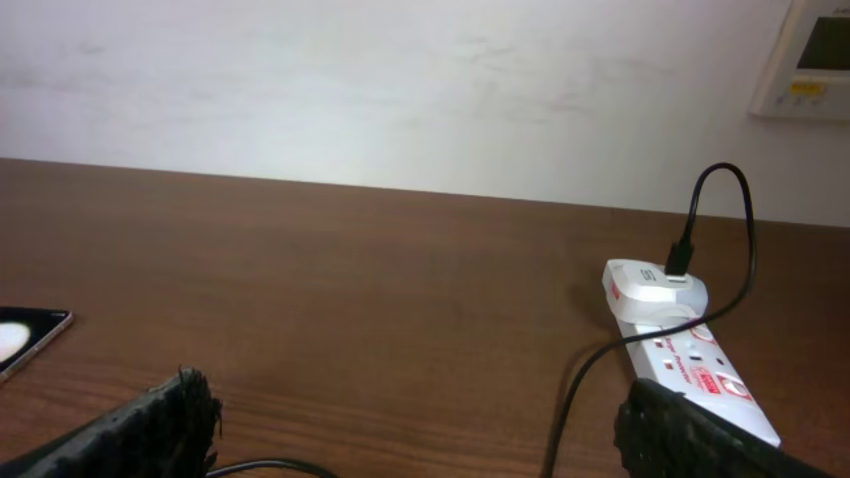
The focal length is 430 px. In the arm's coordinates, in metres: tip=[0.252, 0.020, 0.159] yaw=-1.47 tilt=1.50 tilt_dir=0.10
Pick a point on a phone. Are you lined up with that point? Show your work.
Phone: pixel (31, 325)
Spot straight below the gripper: below the picture
Offset right in the picture ≈ -0.316 m
Offset up in the picture ≈ 0.202 m
Picture right, in the arm's axes = (cos(yaw), sin(yaw)) = (cos(-1.47), sin(-1.47)) = (0.101, -0.995)
Picture up, in the arm's axes = (-sin(yaw), cos(yaw)) = (0.995, 0.101)
Move = offset right * picture right + offset up * picture up = -0.316 * (0.101, -0.995) + 0.202 * (0.995, 0.101) = (0.169, 0.335) m
New position = tip + move = (0.252, 0.020) + (0.169, 0.335) = (0.421, 0.355) m
Length of the move = sqrt(0.169^2 + 0.335^2) = 0.375 m
Lined up (within 0.02 m)? 0.375 >= 0.02, so no
